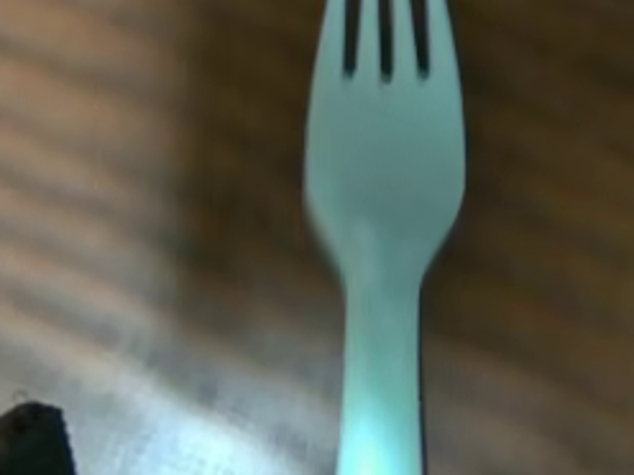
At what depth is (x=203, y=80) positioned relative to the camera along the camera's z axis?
0.477ft

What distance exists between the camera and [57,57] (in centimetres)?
14.6

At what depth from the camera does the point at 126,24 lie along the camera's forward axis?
145mm

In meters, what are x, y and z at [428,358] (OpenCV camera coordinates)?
(0.020, 0.021, 0.150)

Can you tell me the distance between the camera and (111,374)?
0.152 metres

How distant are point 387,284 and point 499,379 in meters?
0.027

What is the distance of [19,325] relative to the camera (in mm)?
152

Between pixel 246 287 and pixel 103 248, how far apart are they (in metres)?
0.026

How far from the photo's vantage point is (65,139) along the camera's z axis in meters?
0.148

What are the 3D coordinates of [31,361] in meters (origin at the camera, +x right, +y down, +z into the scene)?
(-0.051, 0.022, 0.153)

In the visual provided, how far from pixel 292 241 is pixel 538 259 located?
1.71 inches

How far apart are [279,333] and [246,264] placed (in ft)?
0.045

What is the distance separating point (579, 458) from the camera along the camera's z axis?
151 millimetres

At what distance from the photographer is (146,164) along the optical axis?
148 mm

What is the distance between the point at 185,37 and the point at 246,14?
0.038 ft

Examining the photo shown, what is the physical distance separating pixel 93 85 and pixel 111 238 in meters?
0.027

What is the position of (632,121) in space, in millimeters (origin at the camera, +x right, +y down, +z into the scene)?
(56, -20, 143)

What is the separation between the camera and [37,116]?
14.8cm
